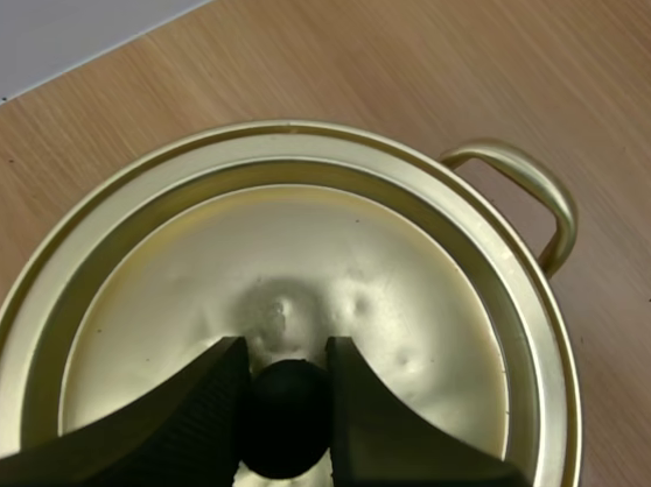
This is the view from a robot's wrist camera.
Seen from the camera, the black knob @ column 287, row 420 lies at a depth of 11.1 cm.
The spot at pixel column 139, row 51 has a depth from the camera of 25.1 cm.
The spot at pixel column 581, row 87 lies at roughly 24.7 cm from the camera.
The estimated distance from the black knob @ column 287, row 420 to the spot at pixel column 229, row 389 is 1.6 cm.
Along the camera's viewing axis, the spot at pixel column 229, row 389 is 11.0 cm out.
The direct distance between the spot at pixel column 587, row 188 and the spot at pixel column 7, row 62 works out to 31.5 cm.
